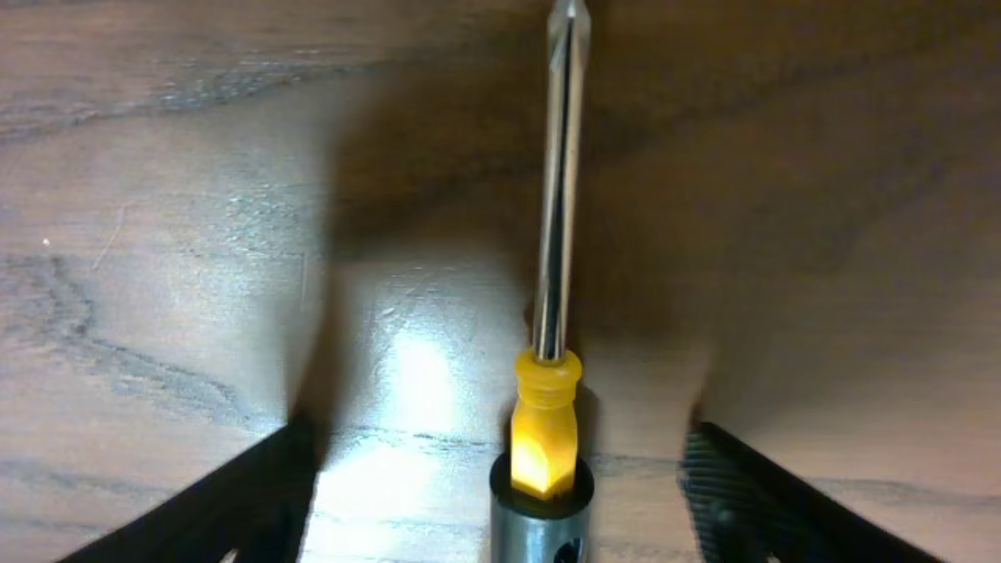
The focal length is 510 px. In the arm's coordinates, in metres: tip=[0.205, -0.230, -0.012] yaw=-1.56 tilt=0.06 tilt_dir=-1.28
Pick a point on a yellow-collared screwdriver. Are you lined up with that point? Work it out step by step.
Yellow-collared screwdriver: at (548, 366)
Where the gripper would land: (494, 465)
Gap right in the image ≈ 0.008 m
Gap up in the image ≈ 0.027 m
Image right, in the arm's axes = (cos(yaw), sin(yaw)) = (cos(-1.56), sin(-1.56)) = (0.011, -1.000)
Image up, in the arm's axes = (-sin(yaw), cos(yaw)) = (1.000, 0.011)
Move = gap right * image right + gap up * image up = 0.008 * (0.011, -1.000) + 0.027 * (1.000, 0.011) = (0.027, -0.008) m
Goal = tip + move = (0.205, -0.230) + (0.027, -0.008) = (0.232, -0.238) m
Length of the move = sqrt(0.027^2 + (-0.008)^2) = 0.028 m
Lined up (within 0.02 m)? 0.028 >= 0.02, so no
